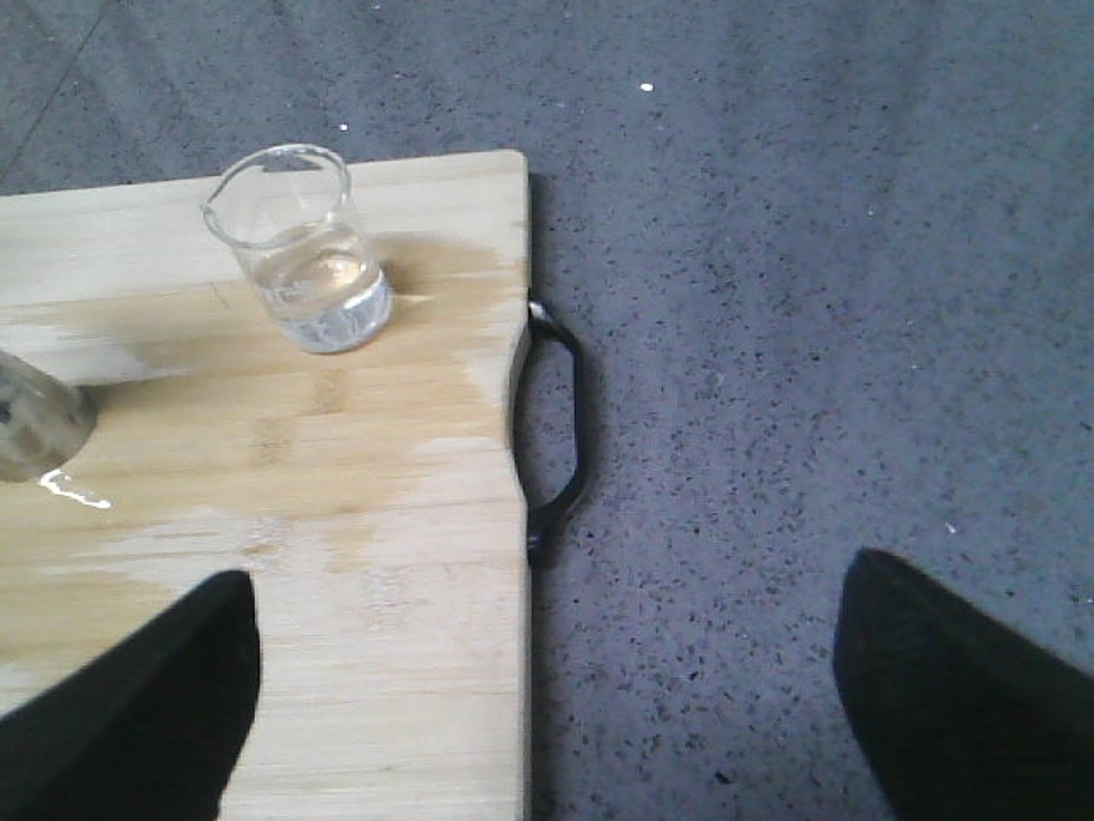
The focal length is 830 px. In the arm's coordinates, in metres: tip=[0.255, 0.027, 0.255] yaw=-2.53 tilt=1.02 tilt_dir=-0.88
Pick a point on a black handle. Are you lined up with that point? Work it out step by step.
Black handle: at (544, 325)
Spot straight below the gripper: below the picture
Gap right in the picture ≈ -0.017 m
Gap up in the picture ≈ 0.169 m
Picture right, in the arm's axes = (cos(yaw), sin(yaw)) = (cos(-2.53), sin(-2.53)) = (-0.819, -0.574)
Picture up, in the arm's axes = (-sin(yaw), cos(yaw)) = (0.574, -0.819)
Move = gap right × picture right + gap up × picture up = -0.017 × (-0.819, -0.574) + 0.169 × (0.574, -0.819) = (0.111, -0.129) m
Target = tip + move = (0.255, 0.027) + (0.111, -0.129) = (0.366, -0.102) m
Length of the move = √(0.111² + (-0.129)²) = 0.170 m
Lined up (within 0.02 m)? 0.170 ≥ 0.02, so no
